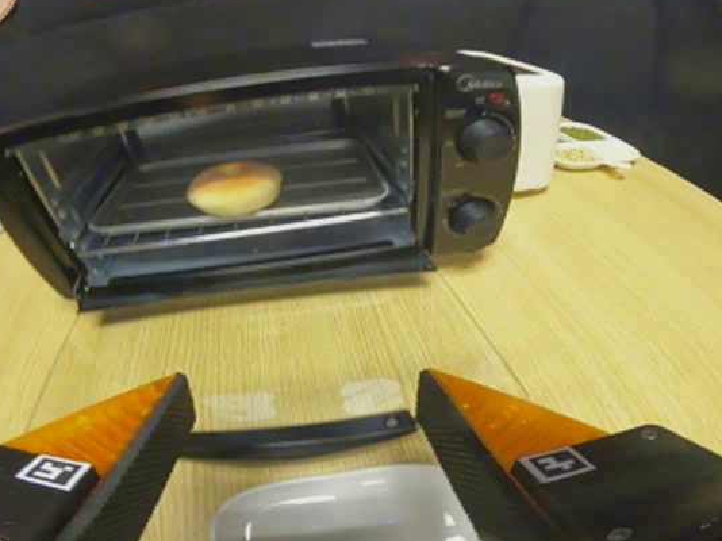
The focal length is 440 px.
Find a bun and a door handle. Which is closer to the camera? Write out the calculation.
Bun: pixel (233, 188), depth ~ 32.0 cm
Door handle: pixel (298, 436), depth ~ 22.2 cm
Compare the depths: 22.2 < 32.0
Closer: door handle
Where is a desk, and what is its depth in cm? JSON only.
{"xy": [642, 309], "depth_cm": 28.8}
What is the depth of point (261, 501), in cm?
19.9
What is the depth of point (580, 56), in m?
0.733
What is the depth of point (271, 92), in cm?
24.5
